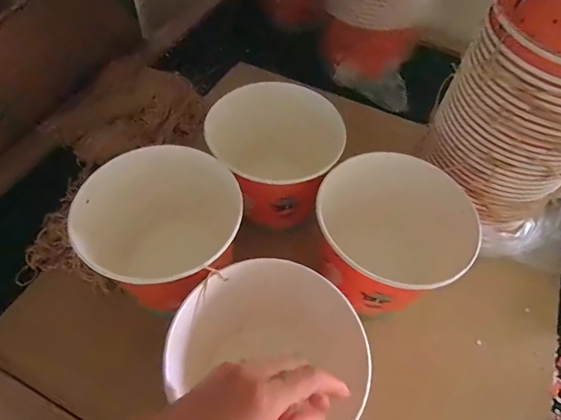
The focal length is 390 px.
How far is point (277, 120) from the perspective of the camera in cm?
45.6

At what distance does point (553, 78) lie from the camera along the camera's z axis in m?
0.329

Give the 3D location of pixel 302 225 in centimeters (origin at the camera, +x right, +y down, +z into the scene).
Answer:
(2.7, 1.9, 47.7)

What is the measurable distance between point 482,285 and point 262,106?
1.184 feet

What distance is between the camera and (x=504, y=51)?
34.2 cm

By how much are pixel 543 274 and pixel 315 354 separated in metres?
0.363

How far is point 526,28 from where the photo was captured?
321 mm

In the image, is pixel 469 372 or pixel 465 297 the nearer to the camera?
pixel 469 372

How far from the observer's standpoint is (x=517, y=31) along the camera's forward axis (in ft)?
1.076

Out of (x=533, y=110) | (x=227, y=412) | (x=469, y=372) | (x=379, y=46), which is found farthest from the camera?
(x=379, y=46)

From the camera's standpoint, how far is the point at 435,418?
1.319 feet

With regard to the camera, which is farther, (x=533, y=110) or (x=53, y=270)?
(x=53, y=270)

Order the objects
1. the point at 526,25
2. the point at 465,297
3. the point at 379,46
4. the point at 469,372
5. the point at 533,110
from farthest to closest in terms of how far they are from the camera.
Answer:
the point at 379,46
the point at 465,297
the point at 469,372
the point at 533,110
the point at 526,25

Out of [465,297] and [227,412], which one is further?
[465,297]

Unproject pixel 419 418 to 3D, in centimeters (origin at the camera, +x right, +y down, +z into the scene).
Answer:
(14.3, 21.4, 40.2)

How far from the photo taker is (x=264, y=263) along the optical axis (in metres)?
0.363

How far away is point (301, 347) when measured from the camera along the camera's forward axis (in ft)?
1.109

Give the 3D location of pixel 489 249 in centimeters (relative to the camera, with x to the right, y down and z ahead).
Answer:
(26.7, 5.0, 50.1)

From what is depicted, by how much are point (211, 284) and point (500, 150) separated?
0.314 m

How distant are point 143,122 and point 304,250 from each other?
1.043ft

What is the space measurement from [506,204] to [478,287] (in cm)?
12.2

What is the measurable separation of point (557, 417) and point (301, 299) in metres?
0.330

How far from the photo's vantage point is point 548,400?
1.426 feet
